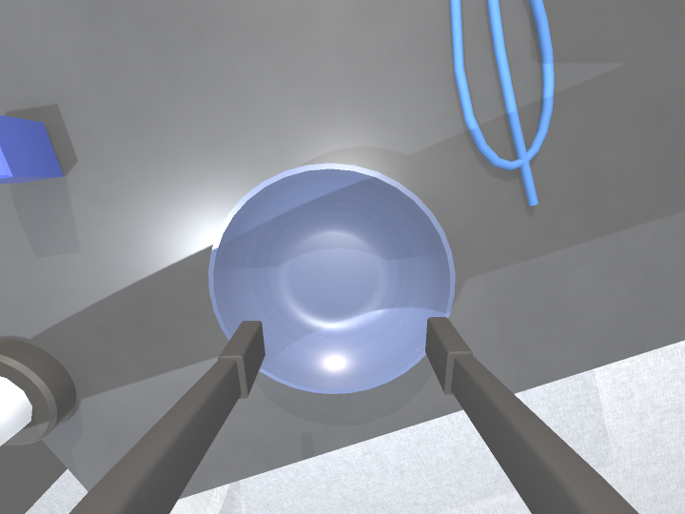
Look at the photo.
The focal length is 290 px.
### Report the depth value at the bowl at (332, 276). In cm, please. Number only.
20.9

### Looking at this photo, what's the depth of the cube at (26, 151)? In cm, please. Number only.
17.3

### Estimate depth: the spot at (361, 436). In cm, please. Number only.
25.5

